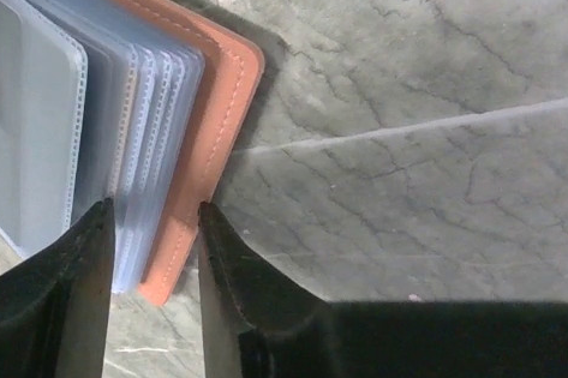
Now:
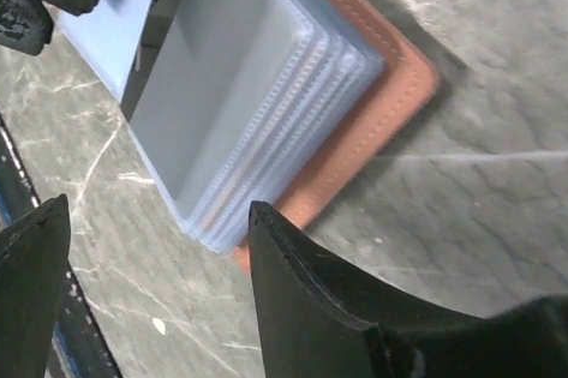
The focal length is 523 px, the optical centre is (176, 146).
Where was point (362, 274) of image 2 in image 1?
on the gripper
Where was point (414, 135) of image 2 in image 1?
[262, 126]
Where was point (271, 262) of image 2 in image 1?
on the gripper
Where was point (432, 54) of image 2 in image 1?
[265, 43]
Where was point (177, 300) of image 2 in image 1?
hidden
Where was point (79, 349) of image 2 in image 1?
out of view
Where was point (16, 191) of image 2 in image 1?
out of view
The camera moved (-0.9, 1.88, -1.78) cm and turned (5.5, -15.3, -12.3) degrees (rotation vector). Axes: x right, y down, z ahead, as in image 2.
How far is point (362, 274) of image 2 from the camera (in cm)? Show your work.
Same point in image 1: it moves with the camera, so can't triangulate
Depth ≈ 9.1 cm
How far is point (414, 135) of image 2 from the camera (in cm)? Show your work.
Same point in image 1: (262, 126)
Lens distortion: small
Corrected for the turn = (262, 126) rotated by (-5.5, 15.3, 12.3) degrees = (412, 213)
Disparity in y = 213 - 135 = 78 px
Pixels from centre = 213 - 146 = 67 px
Depth = (focal length * move down - pixels from centre * move ahead) / disparity = (523 * 1.88 - 67 * (-1.78)) / 78 = (983.24 - (-119.26)) / 78 = 1102.5 / 78 = 14.1 cm
